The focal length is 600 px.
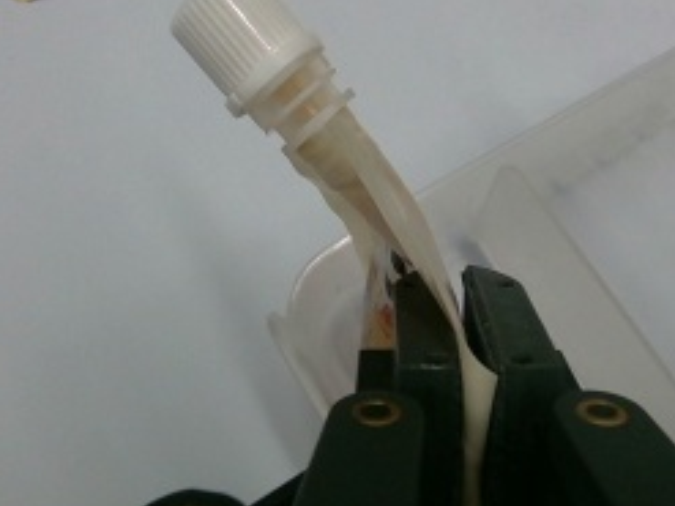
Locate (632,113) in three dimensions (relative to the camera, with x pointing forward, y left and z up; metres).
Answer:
(0.268, -0.139, 0.066)

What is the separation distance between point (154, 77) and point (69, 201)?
6.8cm

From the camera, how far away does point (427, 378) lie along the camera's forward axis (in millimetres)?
77

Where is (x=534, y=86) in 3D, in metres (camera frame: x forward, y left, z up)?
(0.276, -0.094, 0.079)

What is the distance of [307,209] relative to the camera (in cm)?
26.0

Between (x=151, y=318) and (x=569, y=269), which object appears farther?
(x=151, y=318)

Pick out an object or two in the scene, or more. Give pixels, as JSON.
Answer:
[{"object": "spouted pouch", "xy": [370, 184]}]

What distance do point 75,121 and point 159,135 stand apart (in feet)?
0.125

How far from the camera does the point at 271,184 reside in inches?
10.40

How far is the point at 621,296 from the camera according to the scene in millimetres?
241

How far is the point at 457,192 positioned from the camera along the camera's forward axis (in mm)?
258

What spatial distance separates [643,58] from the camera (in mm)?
280

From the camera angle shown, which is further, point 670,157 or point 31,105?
point 31,105

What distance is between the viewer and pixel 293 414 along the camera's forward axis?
0.232m

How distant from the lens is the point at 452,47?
28.5 cm

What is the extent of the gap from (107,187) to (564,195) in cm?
19.9

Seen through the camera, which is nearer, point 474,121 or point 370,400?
point 370,400

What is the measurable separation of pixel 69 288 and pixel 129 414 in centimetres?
5.8
